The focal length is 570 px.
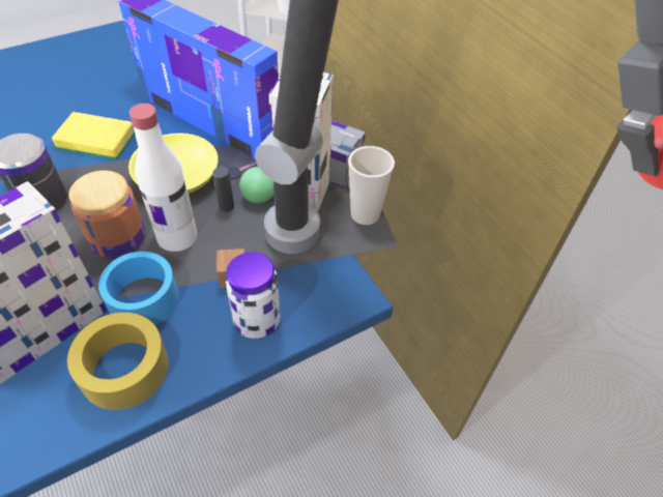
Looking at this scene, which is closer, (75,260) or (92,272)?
(75,260)

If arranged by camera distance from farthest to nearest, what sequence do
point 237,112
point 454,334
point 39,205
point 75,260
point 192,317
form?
point 454,334 → point 237,112 → point 192,317 → point 75,260 → point 39,205

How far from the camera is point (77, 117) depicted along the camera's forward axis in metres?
0.989

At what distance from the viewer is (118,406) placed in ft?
2.229

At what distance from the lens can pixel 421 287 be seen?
140.7 cm

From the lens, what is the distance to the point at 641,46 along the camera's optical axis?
0.424m

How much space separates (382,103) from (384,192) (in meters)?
0.463

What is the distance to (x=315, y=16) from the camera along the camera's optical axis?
55.4 cm

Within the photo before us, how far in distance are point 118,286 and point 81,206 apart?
119 mm

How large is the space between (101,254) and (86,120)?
29.6 centimetres

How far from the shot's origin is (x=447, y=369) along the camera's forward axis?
1.452 meters

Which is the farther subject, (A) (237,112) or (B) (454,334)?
(B) (454,334)

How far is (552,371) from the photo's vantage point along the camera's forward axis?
173.7 centimetres

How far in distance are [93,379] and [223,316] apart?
18.2 cm

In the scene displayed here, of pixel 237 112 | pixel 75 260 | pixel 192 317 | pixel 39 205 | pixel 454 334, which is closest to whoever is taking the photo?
pixel 39 205

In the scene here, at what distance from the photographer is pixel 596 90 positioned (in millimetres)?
745

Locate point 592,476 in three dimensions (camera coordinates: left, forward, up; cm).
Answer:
(-70.6, 154.1, -61.9)

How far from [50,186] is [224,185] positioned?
259mm

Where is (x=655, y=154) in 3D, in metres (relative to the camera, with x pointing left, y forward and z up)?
(-0.264, 0.464, 0.077)

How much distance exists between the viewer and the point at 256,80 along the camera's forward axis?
0.839m

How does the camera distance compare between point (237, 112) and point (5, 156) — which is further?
point (237, 112)

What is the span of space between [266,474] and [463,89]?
110.5 centimetres

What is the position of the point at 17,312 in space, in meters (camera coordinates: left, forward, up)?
(0.363, 0.657, -0.074)
